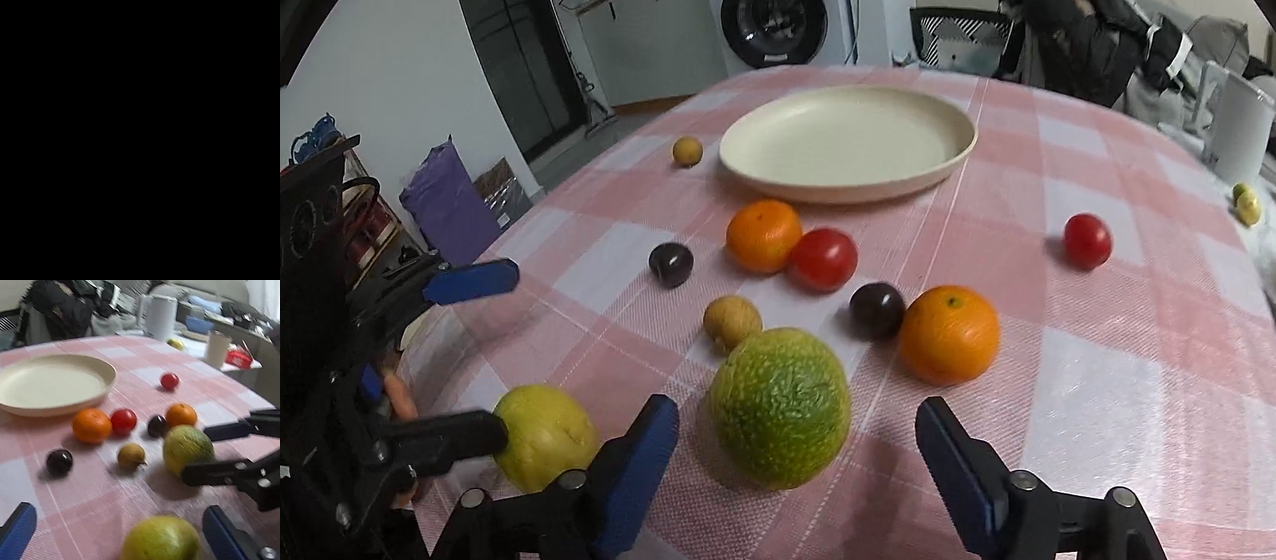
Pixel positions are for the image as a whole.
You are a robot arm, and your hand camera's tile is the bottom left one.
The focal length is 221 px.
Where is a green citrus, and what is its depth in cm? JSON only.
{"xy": [187, 448], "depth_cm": 18.1}
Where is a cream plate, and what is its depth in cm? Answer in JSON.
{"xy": [52, 385], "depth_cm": 32.9}
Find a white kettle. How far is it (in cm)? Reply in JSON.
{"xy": [160, 314], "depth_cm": 85.6}
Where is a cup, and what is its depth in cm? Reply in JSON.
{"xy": [217, 348], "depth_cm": 67.7}
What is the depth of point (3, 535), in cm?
8.1
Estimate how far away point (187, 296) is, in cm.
144.3
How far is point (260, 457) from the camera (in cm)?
24.1
